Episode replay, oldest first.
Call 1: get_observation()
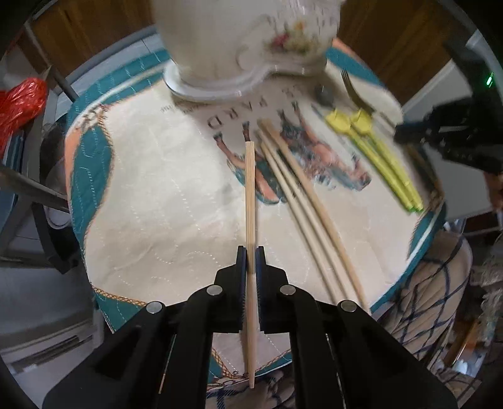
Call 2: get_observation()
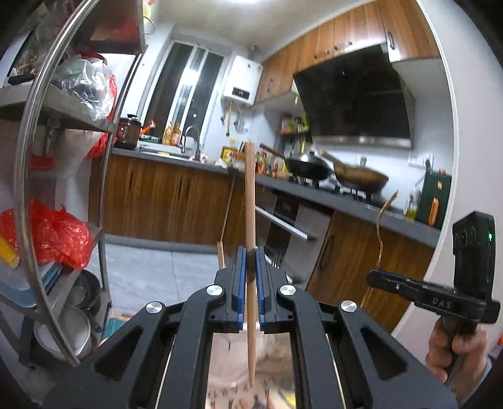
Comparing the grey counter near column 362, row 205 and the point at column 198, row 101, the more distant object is the point at column 198, row 101.
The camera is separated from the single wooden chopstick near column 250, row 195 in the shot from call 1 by 14.5 centimetres.
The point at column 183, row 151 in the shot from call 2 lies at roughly 174.3 centimetres from the camera.
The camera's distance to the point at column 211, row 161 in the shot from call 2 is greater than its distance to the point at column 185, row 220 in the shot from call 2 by 26.7 centimetres.
